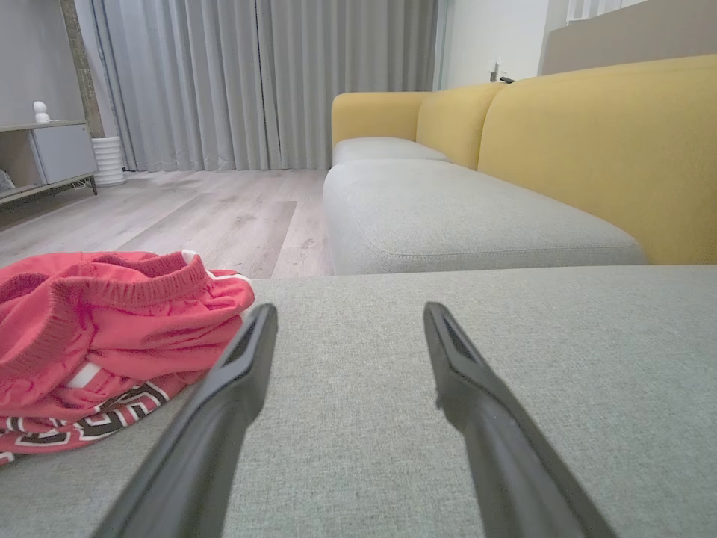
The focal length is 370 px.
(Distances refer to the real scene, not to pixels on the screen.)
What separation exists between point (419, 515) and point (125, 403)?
0.19m

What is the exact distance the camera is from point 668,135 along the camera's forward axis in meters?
0.71

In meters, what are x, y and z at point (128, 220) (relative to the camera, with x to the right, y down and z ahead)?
(-1.280, -0.273, 1.990)

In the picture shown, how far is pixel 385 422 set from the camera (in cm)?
22.1

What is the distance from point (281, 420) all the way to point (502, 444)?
0.19 m

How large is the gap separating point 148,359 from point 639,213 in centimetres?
92.4

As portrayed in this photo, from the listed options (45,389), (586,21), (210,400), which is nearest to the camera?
(210,400)

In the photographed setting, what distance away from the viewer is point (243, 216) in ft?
6.75

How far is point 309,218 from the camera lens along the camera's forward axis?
2034mm

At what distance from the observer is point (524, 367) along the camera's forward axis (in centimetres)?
26.8

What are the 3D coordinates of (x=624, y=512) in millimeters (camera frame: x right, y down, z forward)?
(132, 121, 172)

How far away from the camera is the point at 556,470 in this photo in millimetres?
58

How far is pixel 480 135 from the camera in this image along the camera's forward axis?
1.66 meters

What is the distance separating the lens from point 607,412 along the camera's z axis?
22.8 cm

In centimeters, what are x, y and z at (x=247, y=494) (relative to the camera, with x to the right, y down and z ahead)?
(-5.7, 11.7, 18.0)

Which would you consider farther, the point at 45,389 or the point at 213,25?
the point at 213,25

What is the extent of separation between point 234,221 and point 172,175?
1.80 m

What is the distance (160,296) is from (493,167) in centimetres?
149.2

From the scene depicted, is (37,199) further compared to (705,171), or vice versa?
(37,199)

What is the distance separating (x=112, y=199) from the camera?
8.052 feet

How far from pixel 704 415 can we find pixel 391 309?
0.766ft

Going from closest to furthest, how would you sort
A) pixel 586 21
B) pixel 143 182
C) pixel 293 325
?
pixel 293 325 < pixel 586 21 < pixel 143 182
